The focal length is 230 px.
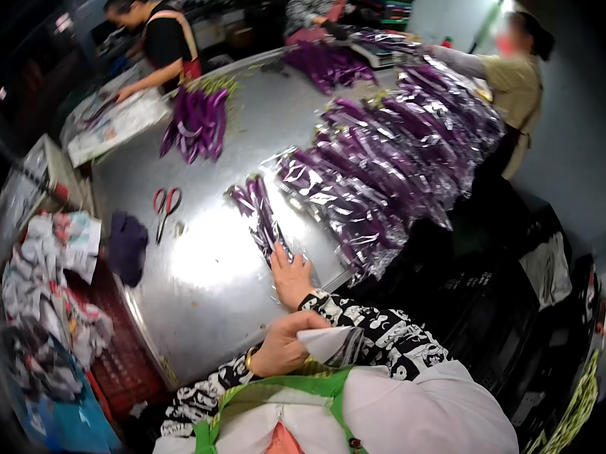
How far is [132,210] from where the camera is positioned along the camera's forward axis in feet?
2.127

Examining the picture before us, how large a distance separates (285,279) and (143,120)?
0.943 meters

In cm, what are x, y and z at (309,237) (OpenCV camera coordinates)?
(1.8, 2.9, 62.0)

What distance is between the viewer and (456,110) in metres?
0.619

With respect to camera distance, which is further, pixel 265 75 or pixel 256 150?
pixel 265 75

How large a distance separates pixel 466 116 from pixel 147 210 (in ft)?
3.797

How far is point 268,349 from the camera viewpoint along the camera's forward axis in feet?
0.851

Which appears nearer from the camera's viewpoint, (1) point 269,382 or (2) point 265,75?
(1) point 269,382

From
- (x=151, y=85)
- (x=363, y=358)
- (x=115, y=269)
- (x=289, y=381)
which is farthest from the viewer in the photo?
(x=151, y=85)

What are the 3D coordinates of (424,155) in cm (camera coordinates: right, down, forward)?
(33.2, -19.3, 55.1)

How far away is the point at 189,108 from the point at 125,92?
40.0 cm

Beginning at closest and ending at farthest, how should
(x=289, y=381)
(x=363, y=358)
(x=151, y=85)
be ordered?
(x=289, y=381) < (x=363, y=358) < (x=151, y=85)

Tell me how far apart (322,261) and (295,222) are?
5.14 inches

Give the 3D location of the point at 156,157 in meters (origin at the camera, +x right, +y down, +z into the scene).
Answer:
(-0.542, -0.262, 0.713)

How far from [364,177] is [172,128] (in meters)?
0.715

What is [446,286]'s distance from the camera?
85.6cm

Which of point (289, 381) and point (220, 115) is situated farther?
point (220, 115)

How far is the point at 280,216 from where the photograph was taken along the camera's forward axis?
636 millimetres

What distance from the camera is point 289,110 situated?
0.822m

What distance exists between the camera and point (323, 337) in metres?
0.235

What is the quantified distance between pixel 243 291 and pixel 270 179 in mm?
315

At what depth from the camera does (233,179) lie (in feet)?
2.248

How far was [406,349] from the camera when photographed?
29.0 cm
